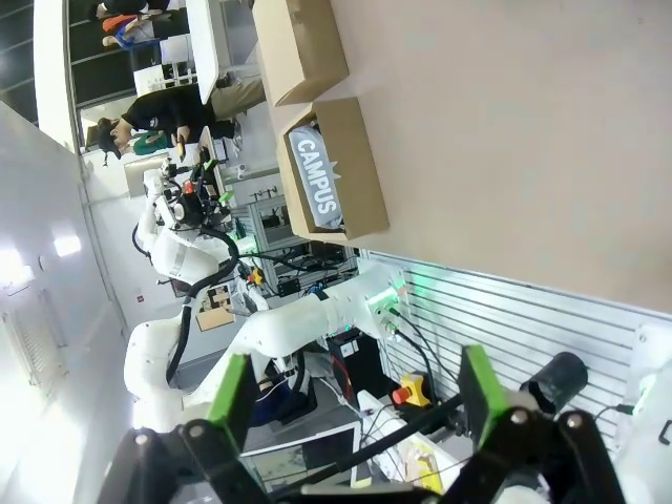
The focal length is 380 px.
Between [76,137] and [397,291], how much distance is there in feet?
19.311

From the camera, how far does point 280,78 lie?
665 millimetres

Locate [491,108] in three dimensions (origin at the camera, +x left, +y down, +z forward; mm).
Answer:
(-177, -173, 383)

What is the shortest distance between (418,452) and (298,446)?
0.308 meters

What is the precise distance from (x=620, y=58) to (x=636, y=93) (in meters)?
0.035

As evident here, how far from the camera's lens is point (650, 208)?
0.821ft

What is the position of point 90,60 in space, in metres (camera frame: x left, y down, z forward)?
(3.889, -3.168, 4.503)

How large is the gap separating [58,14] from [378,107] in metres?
6.593

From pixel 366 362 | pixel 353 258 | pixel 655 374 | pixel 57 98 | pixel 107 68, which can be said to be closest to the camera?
pixel 655 374

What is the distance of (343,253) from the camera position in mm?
2727

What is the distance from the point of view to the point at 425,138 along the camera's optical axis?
50.1 centimetres

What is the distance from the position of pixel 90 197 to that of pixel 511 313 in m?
6.179

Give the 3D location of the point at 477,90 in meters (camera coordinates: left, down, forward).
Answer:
(-0.165, -0.199, 0.392)

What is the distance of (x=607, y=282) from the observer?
313 millimetres

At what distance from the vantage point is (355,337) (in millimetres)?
2387

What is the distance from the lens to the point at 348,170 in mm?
618

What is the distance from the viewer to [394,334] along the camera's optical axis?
96.5cm

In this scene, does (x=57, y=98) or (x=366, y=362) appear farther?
(x=57, y=98)

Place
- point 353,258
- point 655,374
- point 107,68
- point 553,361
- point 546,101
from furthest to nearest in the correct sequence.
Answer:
1. point 107,68
2. point 353,258
3. point 553,361
4. point 655,374
5. point 546,101

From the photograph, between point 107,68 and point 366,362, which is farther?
point 107,68

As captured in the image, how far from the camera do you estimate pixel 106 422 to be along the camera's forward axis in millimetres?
3047

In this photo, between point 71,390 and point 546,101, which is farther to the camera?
point 71,390

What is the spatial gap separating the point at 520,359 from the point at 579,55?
543 mm
